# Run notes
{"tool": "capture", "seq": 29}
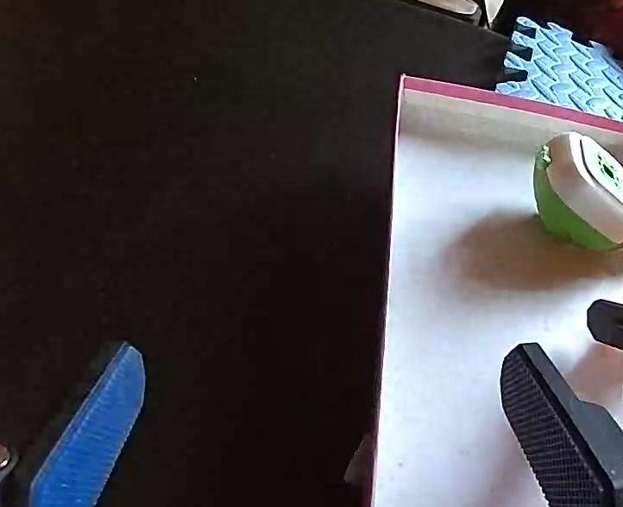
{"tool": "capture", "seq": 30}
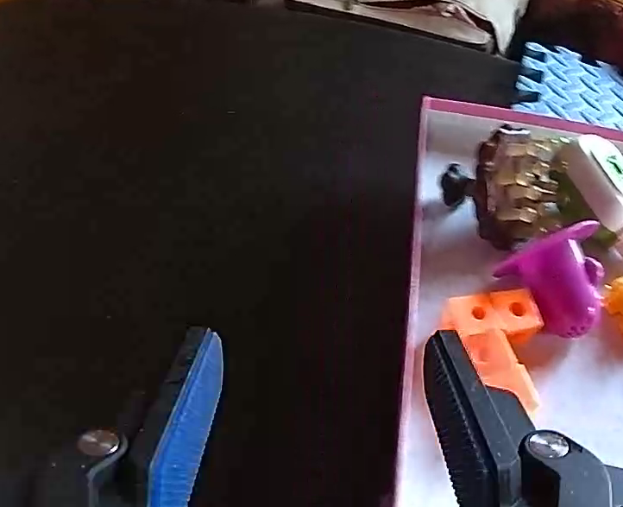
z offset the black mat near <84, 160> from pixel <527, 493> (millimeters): 281
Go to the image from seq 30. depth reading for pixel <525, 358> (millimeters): 228
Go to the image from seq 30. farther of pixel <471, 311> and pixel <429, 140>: pixel <429, 140>
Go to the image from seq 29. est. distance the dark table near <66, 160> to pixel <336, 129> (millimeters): 174
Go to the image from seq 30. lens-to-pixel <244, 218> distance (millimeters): 315
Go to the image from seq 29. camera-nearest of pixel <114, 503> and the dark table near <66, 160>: pixel <114, 503>
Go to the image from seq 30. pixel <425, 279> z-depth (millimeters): 259
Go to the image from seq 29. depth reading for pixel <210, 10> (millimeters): 437
